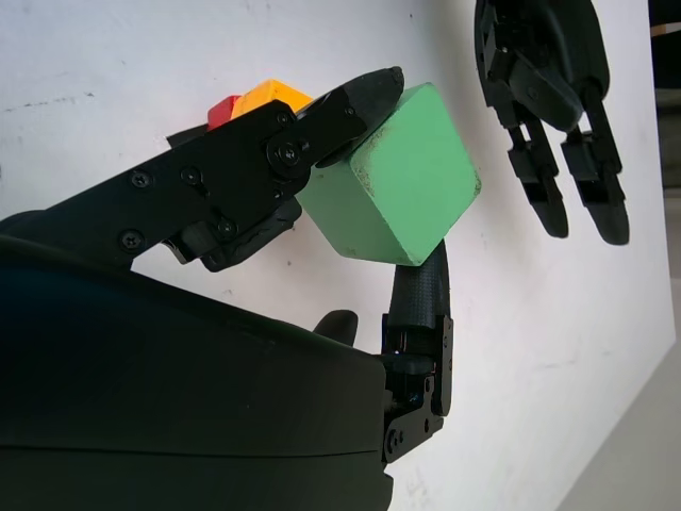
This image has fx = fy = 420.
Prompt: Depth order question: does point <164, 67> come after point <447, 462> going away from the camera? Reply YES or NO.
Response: NO.

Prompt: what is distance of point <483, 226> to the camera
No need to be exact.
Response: 17 inches.

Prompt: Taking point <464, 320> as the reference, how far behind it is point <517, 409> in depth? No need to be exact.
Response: 3 inches.

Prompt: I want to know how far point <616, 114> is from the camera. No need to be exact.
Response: 22 inches.

